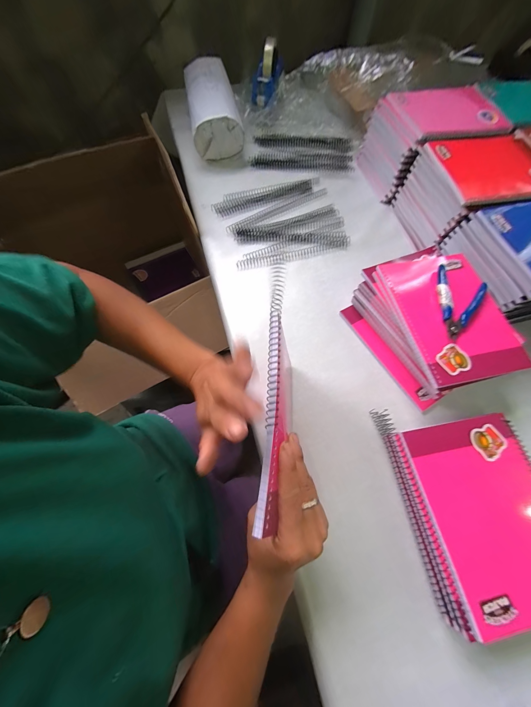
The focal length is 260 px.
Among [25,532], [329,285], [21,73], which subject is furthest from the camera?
[21,73]

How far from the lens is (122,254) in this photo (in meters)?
0.78

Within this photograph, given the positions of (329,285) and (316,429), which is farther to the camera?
(329,285)

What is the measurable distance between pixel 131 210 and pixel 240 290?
456mm

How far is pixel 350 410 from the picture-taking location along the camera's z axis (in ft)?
1.24

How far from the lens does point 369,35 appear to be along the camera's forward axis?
0.80m

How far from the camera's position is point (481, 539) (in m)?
0.29

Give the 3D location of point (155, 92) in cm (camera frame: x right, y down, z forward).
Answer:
(-30.3, -71.7, 71.5)

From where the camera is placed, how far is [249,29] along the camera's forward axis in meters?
0.72

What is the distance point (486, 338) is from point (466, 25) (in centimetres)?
120.4

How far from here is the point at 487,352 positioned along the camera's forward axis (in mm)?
348

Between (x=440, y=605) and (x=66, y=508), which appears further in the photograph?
(x=440, y=605)

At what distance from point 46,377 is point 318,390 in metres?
0.32

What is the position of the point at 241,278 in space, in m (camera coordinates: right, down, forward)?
(-0.043, -0.137, 0.473)

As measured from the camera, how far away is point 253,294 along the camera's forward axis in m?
0.47

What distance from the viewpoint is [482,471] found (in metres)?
0.31

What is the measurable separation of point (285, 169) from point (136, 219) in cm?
42.1

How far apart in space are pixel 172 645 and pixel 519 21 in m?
1.74

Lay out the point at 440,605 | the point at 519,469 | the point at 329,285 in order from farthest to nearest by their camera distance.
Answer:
the point at 329,285, the point at 519,469, the point at 440,605

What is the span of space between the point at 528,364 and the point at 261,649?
44.4 cm

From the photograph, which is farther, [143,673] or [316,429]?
[316,429]

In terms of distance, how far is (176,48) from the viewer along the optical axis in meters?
0.64

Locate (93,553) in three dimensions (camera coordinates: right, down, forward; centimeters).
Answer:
(-12.6, 14.7, 19.1)
